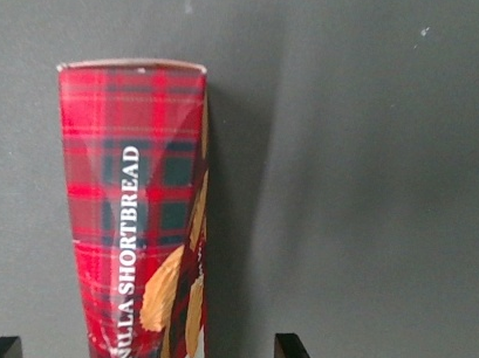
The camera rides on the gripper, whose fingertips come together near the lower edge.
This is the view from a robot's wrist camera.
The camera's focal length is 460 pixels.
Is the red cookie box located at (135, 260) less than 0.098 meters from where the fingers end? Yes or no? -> Yes
